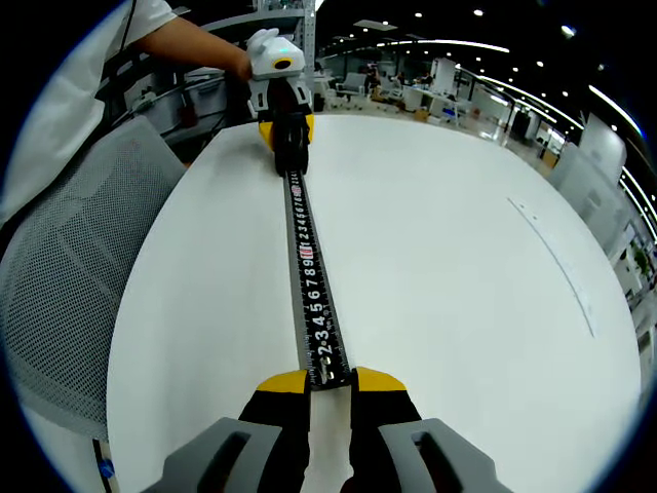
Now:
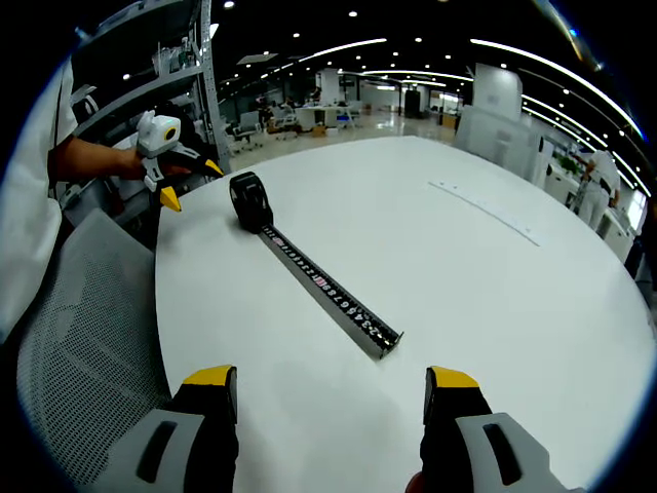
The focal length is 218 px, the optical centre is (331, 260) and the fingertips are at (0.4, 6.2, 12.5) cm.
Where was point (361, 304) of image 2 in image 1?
[333, 305]
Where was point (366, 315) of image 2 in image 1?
[330, 324]
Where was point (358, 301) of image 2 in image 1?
[332, 299]
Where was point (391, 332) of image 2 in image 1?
[344, 365]
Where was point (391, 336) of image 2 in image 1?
[340, 370]
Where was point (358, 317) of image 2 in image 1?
[318, 321]
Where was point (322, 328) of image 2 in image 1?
[277, 313]
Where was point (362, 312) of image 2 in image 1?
[328, 317]
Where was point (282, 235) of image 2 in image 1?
[305, 186]
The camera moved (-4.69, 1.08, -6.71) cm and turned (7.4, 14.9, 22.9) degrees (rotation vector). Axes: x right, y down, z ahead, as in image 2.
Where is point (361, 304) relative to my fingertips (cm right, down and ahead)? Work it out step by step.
In image 1: (333, 305)
Lens distortion: small
With the camera's turn undone = (333, 305) rotated by (-7.4, -14.9, -22.9) degrees = (300, 343)
Shift in x = 300 - 361 = -61 px
Pixels from centre = 300 - 331 = -31 px
Depth = (focal length * move right - pixels from centre * move ahead) / shift = (218 * (-4.69) - (-31) * (-6.71)) / (-61) = (-1022.42 - 208.01) / (-61) = -1230.43 / (-61) = 20.2 cm
Right of the camera = (x - centre x) * depth / focal length = (361 - 331) * 20.2 / 218 = 2.8 cm
Down from the camera = (y - centre y) * depth / focal length = (304 - 260) * 20.2 / 218 = 4.1 cm
From the fingertips = (right, down, depth) - fingertips = (2.8, 4.1, 20.2) - (0.4, 6.2, 12.5) = (2.4, -2.1, 7.7) cm
Between the fingers? no
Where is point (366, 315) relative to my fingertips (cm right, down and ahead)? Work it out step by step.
In image 1: (330, 324)
Lens distortion: small
With the camera's turn undone = (330, 324) rotated by (-7.4, -14.9, -22.9) degrees = (305, 364)
Shift in x = 305 - 366 = -61 px
Pixels from centre = 305 - 331 = -26 px
Depth = (focal length * move right - pixels from centre * move ahead) / shift = (218 * (-4.69) - (-26) * (-6.71)) / (-61) = (-1022.42 - 174.46) / (-61) = -1196.88 / (-61) = 19.6 cm
Right of the camera ~ 3.2 cm
Down from the camera ~ 5.1 cm
From the fingertips = (right, down, depth) - fingertips = (3.2, 5.1, 19.6) - (0.4, 6.2, 12.5) = (2.8, -1.1, 7.1) cm
Between the fingers? no
